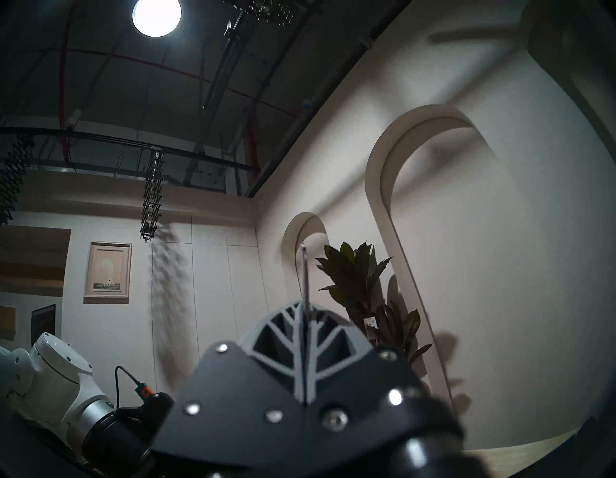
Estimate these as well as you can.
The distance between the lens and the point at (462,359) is 123.8 cm.
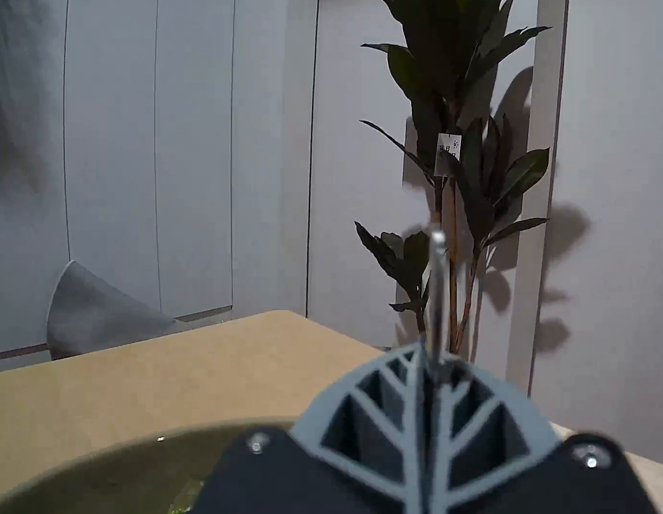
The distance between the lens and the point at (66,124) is 209.0 cm.
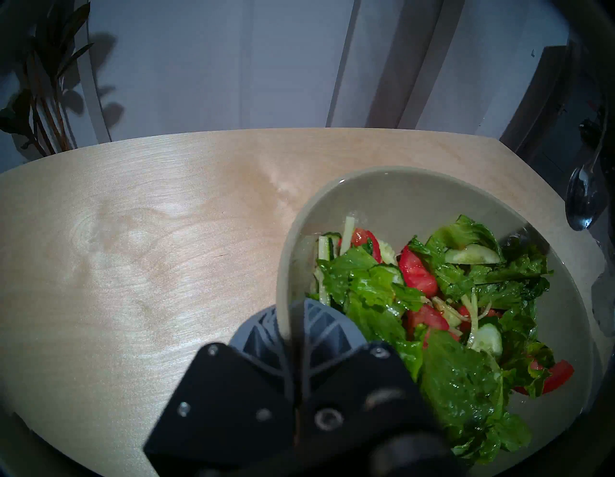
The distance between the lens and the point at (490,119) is 198.3 cm.
